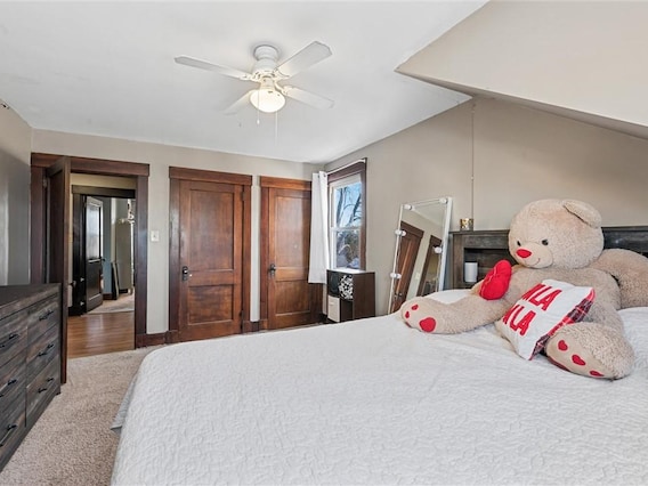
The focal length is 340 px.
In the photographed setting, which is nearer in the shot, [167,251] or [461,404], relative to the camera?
[461,404]

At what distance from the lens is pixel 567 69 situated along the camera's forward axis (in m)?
1.39

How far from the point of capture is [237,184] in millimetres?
4332

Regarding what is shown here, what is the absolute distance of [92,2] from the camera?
1625mm

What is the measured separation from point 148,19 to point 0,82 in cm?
159

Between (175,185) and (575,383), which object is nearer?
(575,383)

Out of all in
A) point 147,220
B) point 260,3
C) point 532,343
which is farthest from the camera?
point 147,220

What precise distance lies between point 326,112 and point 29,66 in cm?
208

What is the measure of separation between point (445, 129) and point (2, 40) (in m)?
3.00

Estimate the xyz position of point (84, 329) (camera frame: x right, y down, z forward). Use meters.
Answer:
(-3.27, 1.18, 4.67)

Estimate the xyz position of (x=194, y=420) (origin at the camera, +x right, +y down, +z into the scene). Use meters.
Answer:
(-0.34, 0.47, 0.90)

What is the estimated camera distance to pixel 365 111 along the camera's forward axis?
2919 mm

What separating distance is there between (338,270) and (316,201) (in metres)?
1.10

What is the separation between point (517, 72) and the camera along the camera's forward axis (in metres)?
1.56

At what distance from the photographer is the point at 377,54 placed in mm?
2031

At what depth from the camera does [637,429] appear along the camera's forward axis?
2.72 ft

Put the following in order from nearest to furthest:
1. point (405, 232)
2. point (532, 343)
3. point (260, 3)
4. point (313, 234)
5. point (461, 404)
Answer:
point (461, 404), point (532, 343), point (260, 3), point (405, 232), point (313, 234)

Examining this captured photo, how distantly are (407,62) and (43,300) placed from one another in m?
2.92

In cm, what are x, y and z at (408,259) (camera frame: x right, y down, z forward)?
(80, 15, 316)

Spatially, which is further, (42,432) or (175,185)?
(175,185)

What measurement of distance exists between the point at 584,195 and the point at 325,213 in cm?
303

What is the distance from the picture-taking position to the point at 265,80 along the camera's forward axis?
1988mm

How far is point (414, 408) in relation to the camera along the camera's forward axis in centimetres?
95
